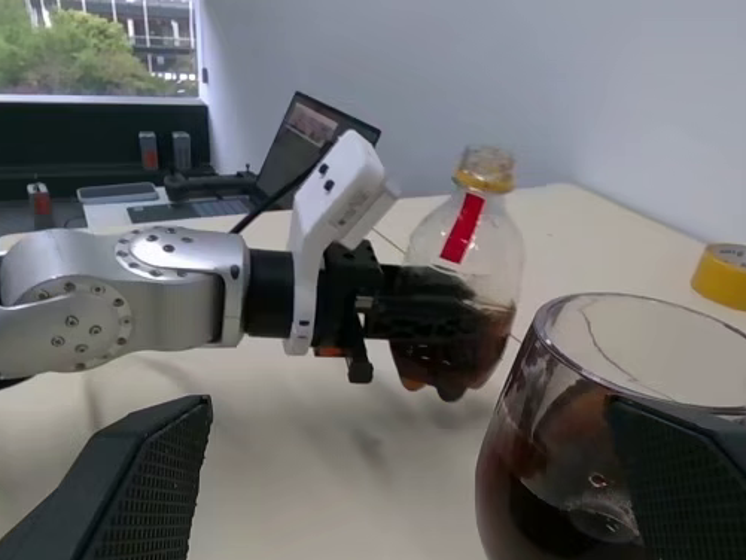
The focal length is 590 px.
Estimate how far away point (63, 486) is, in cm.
6.8
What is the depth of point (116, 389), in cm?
38.5
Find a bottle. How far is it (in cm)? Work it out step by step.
Position in the image: (463, 261)
Edge pixels: (430, 384), (499, 149)
Size in pixels = √((499 − 430)² + (384 − 149)²) = 245 px
Physical size ≈ 14.5 cm
Depth = focal length × physical size ÷ size in pixels = 590 × 14.5 ÷ 245 = 34.9 cm
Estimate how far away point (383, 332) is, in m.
0.34
